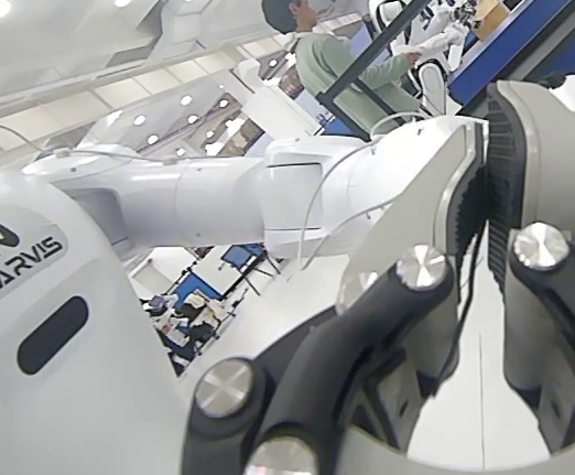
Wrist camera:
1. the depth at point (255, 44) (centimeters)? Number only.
654.4
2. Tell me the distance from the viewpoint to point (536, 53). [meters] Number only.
1.388
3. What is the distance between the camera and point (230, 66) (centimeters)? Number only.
649.5
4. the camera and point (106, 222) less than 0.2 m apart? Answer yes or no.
no
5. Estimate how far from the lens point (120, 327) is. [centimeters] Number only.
50.5
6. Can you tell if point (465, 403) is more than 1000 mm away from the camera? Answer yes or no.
no
